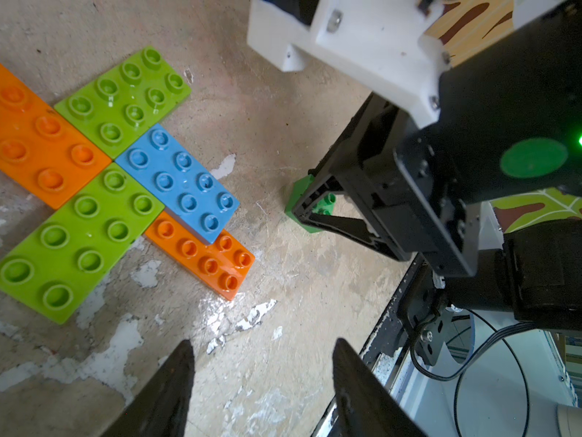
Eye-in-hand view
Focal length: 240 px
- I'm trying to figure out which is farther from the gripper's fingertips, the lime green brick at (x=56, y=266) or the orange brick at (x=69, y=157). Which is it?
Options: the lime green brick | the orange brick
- the orange brick
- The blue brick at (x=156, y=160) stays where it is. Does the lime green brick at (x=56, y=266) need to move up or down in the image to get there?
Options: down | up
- up
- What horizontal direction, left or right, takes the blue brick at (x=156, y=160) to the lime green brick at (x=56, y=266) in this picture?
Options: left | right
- left
